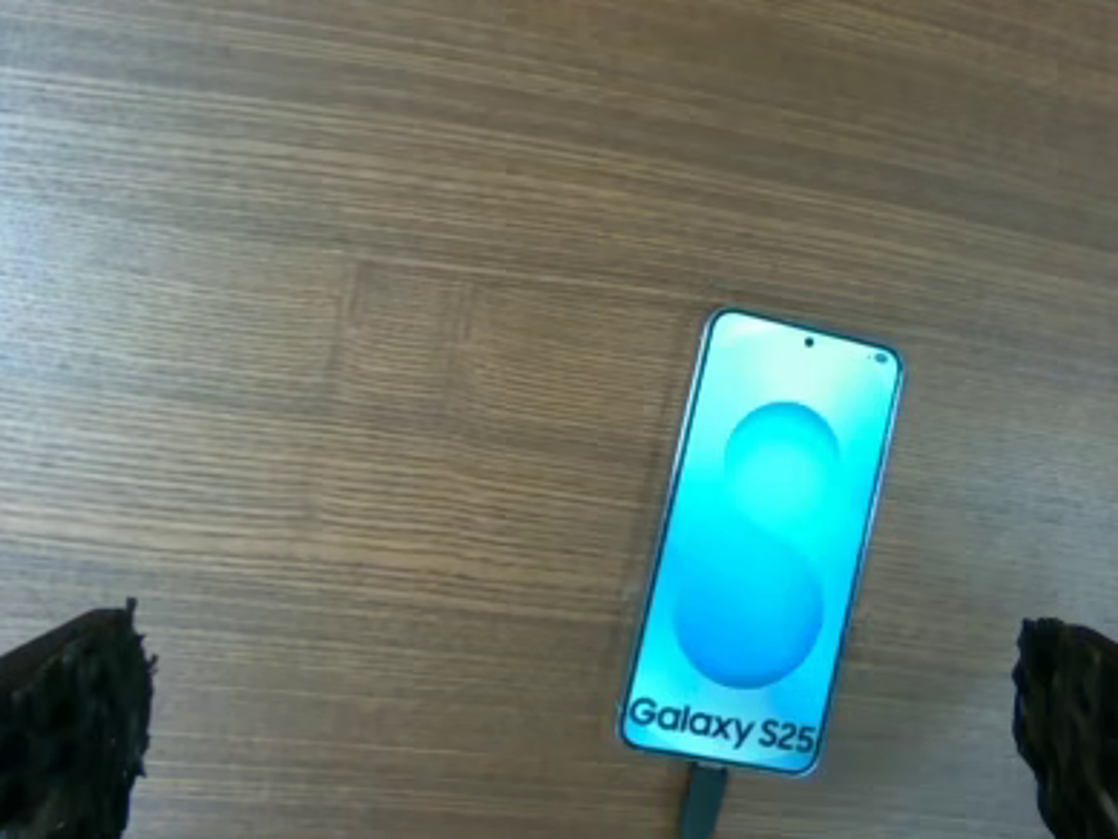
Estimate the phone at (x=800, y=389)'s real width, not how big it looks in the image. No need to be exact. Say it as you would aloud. Seven centimetres.
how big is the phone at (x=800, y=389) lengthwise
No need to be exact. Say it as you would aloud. Fifteen centimetres.
